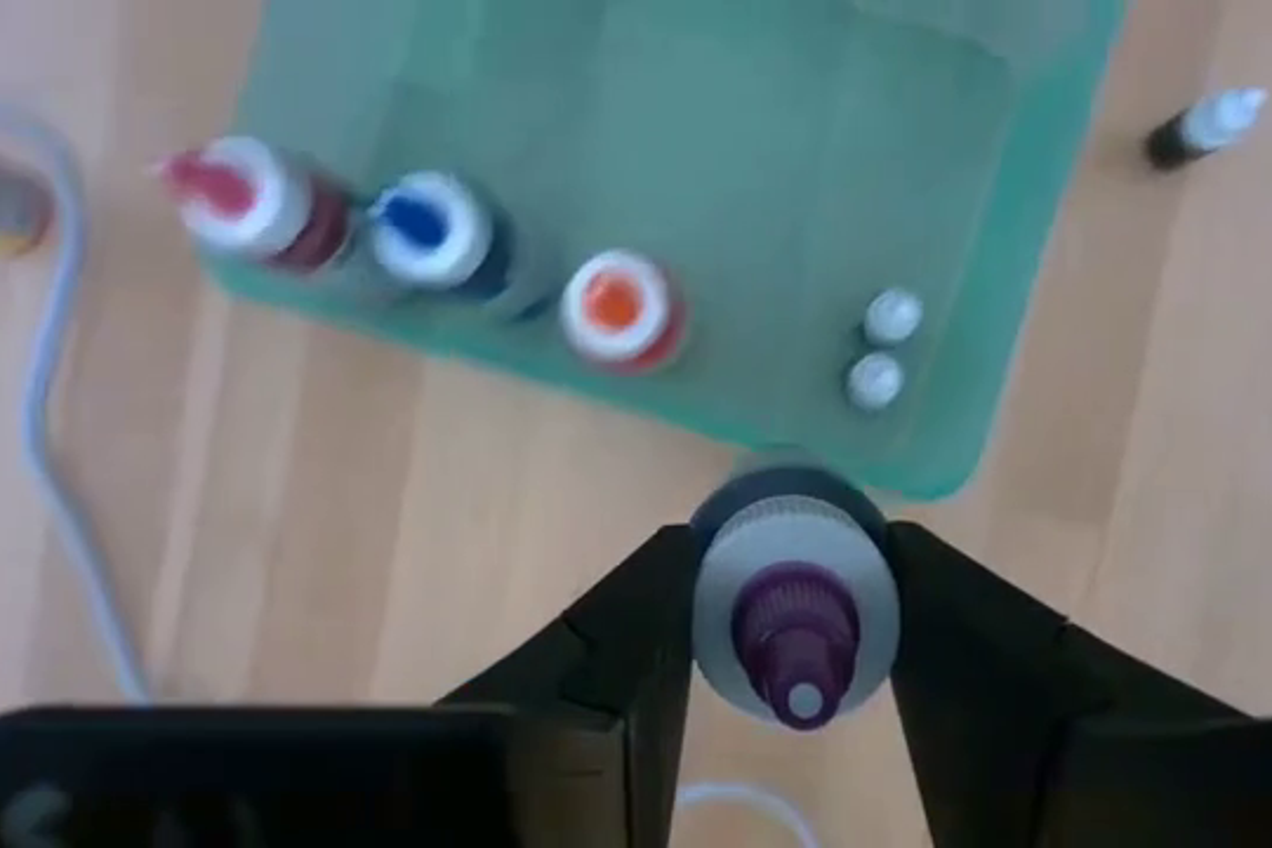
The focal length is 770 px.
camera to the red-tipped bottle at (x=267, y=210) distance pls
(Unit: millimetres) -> 204 millimetres
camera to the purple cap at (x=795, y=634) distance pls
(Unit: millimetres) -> 85 millimetres
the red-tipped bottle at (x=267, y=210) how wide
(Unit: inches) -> 1.2 inches
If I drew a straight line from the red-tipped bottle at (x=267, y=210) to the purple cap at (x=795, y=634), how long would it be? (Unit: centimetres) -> 19.5 centimetres
